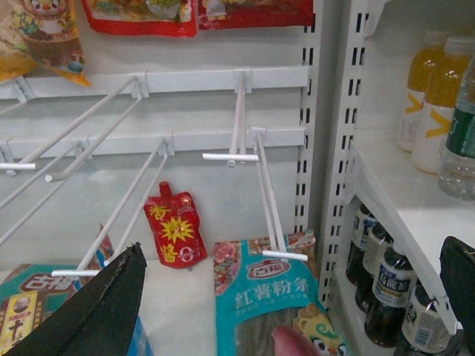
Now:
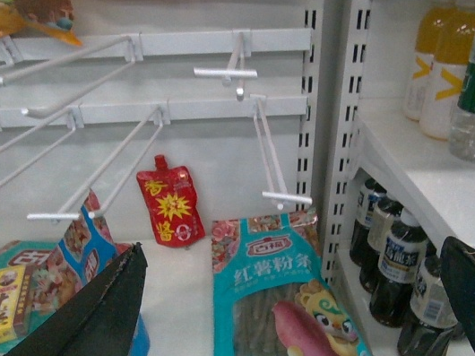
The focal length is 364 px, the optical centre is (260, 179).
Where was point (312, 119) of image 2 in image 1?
[309, 147]
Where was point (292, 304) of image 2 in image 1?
[291, 329]
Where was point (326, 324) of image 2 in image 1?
[323, 348]
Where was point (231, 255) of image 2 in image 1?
[233, 277]
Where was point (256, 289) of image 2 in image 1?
[257, 313]
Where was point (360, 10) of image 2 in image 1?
[355, 47]
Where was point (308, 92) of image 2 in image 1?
[306, 123]
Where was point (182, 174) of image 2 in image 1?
[185, 199]
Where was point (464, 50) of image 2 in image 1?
[452, 94]
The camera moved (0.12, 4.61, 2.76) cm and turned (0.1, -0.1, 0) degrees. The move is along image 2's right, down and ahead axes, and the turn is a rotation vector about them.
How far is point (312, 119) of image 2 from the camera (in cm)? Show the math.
Same point in image 1: (309, 147)
Lens distortion: small
Without the rotation = (309, 147) rotated by (-0.1, 0.1, 0) degrees = (310, 148)
Disparity in y = 148 - 119 = 29 px
Pixels from centre = 148 - 179 = -31 px
Depth = (focal length * move down - pixels from centre * move ahead) / disparity = (364 * 4.61 - (-31) * 2.76) / 29 = (1678.04 - (-85.56)) / 29 = 1763.6 / 29 = 60.8 cm
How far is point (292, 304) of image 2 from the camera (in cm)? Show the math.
Same point in image 1: (291, 329)
Lens distortion: small
Without the rotation = (291, 329) rotated by (-0.1, 0.1, 0) degrees = (292, 330)
Disparity in y = 330 - 304 = 26 px
Pixels from centre = 330 - 179 = 151 px
Depth = (focal length * move down - pixels from centre * move ahead) / disparity = (364 * 4.61 - 151 * 2.76) / 26 = (1678.04 - 416.76) / 26 = 1261.28 / 26 = 48.5 cm
